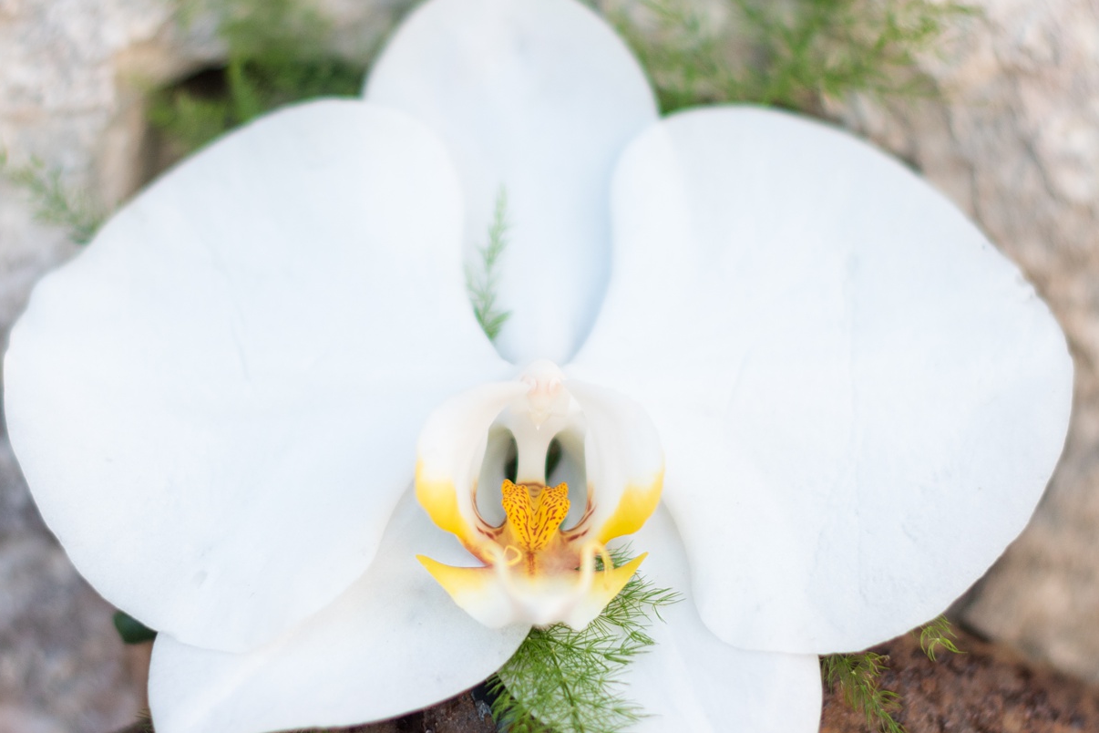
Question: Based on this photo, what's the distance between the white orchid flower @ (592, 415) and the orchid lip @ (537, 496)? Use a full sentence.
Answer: The white orchid flower @ (592, 415) and the orchid lip @ (537, 496) are 9 mm apart.

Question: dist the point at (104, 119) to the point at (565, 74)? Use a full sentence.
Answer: The vector from the point at (104, 119) to the point at (565, 74) has a length of 51 mm.

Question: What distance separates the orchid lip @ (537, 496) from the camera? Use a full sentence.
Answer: The camera is separated from the orchid lip @ (537, 496) by 190 mm.

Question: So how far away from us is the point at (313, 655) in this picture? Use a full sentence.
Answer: The depth of the point at (313, 655) is 189 mm.

